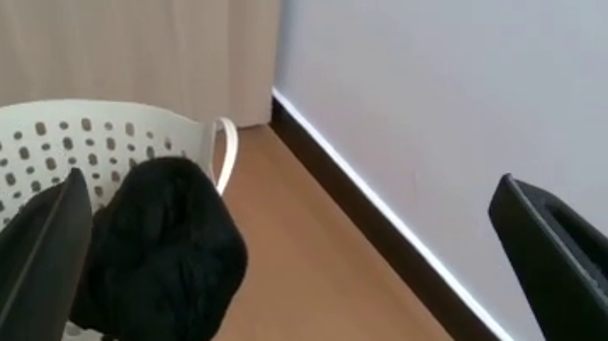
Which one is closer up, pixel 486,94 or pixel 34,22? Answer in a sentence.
The nearer one is pixel 486,94.
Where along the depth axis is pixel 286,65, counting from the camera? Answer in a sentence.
That's 122.1 cm.
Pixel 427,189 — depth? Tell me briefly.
94.3 cm.
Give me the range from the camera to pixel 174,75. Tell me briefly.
Somewhere near 112.4 cm.
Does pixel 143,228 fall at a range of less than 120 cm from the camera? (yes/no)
Yes
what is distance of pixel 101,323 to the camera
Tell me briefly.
About 53.7 cm from the camera.
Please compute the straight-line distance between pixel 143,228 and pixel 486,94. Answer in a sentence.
That's roughly 48.9 cm.
